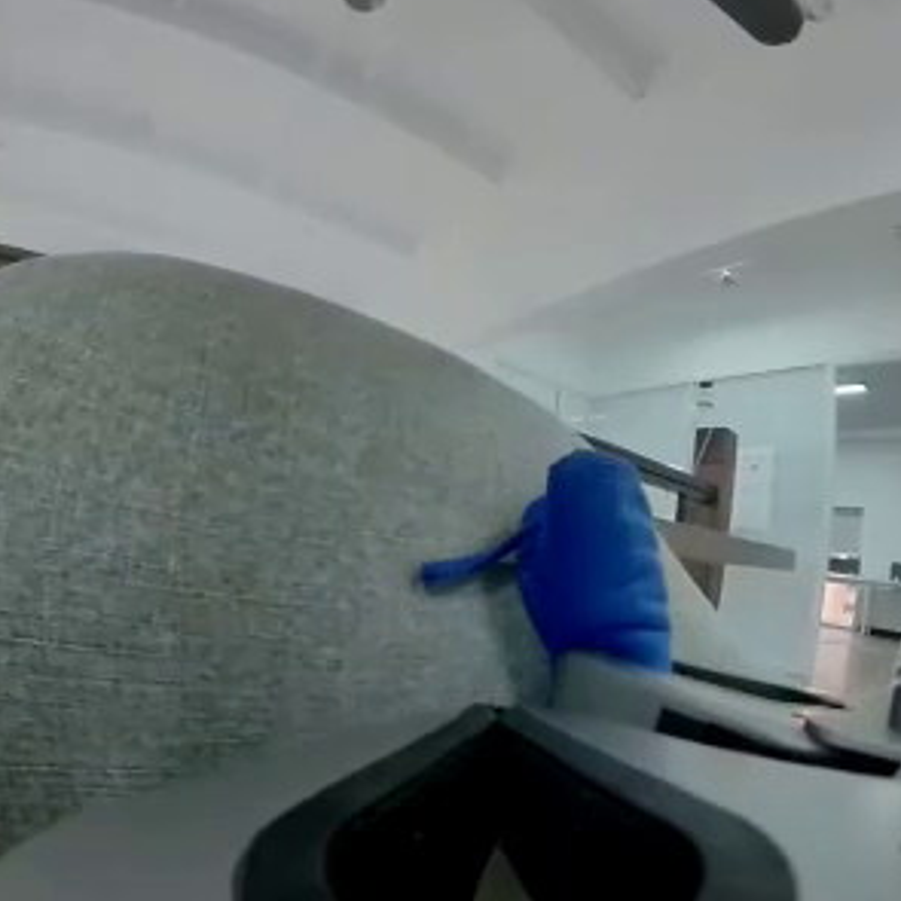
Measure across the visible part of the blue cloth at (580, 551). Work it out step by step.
Actual size ≈ 7.3 cm
Edges: (537, 633), (628, 464)
Size in pixels = √((628 - 537)² + (633 - 464)²) = 192 px
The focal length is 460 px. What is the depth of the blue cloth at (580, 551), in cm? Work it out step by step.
Depth = focal length × actual size / size in pixels = 460 × 7.3 / 192 = 17.5 cm
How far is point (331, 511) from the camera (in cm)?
13.6
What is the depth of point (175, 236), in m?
4.081
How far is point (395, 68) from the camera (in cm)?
249.3
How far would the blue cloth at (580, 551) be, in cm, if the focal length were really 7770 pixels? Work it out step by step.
Depth = focal length × actual size / size in pixels = 7770 × 7.3 / 192 = 295.4 cm
